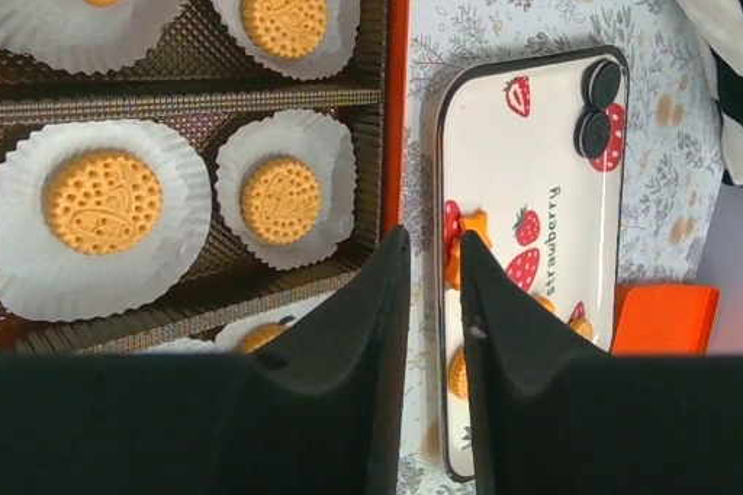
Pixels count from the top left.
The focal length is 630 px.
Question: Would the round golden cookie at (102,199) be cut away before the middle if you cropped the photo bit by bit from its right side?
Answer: no

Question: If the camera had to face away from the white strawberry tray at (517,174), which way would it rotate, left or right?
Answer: left

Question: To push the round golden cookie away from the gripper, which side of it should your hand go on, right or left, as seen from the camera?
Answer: right

